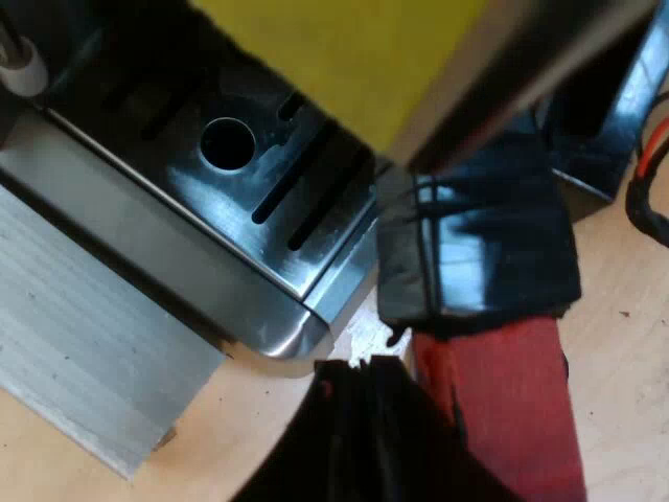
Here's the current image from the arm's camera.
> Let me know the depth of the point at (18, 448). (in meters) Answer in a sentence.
I'd say 0.239 m.
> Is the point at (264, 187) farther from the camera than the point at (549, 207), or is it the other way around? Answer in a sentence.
I think the point at (264, 187).
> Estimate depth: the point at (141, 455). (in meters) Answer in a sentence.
It's roughly 0.202 m from the lens.
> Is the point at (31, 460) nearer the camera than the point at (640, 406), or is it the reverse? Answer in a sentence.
The point at (31, 460) is nearer.
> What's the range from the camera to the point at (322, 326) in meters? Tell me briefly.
Around 0.221 m.
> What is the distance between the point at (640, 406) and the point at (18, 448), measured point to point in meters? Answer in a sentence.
I get 0.274 m.
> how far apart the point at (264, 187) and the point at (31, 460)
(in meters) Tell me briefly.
About 0.136 m.
